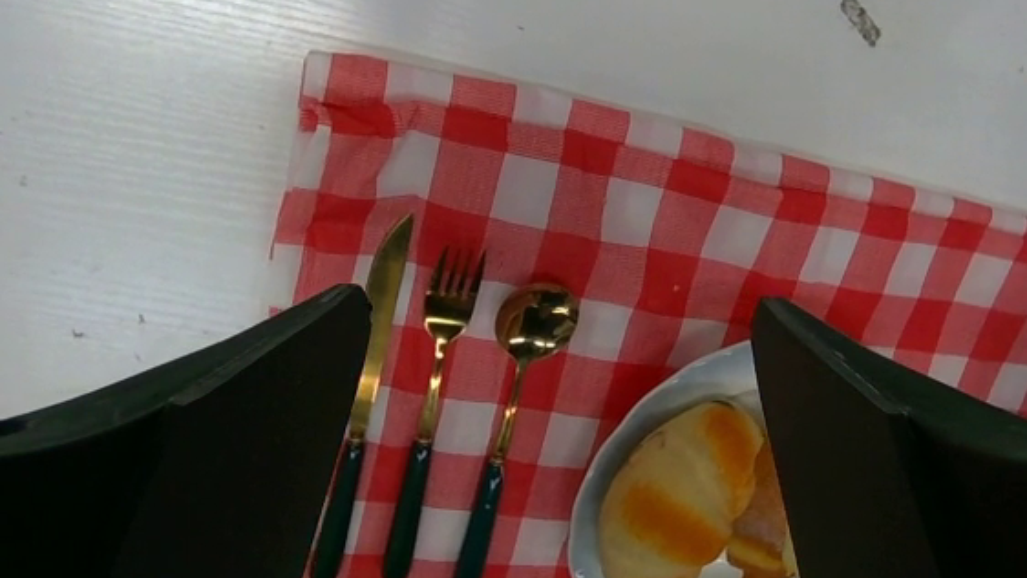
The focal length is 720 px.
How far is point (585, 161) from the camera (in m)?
0.34
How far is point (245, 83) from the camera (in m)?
0.30
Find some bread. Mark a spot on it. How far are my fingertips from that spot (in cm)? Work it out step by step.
Where the fingertips would meet: at (555, 304), depth ≈ 14.9 cm
Bread: at (677, 496), depth ≈ 30.7 cm
Ahead = object depth - fingertip depth = 30.7 - 14.9 = 15.8 cm
Right of the fingertips ≈ 4.6 cm
Down from the fingertips ≈ 10.0 cm
Distance = √(ahead² + right² + down²) = √(15.8² + 4.6² + 10.0²) = 19.3 cm
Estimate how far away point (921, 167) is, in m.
0.40
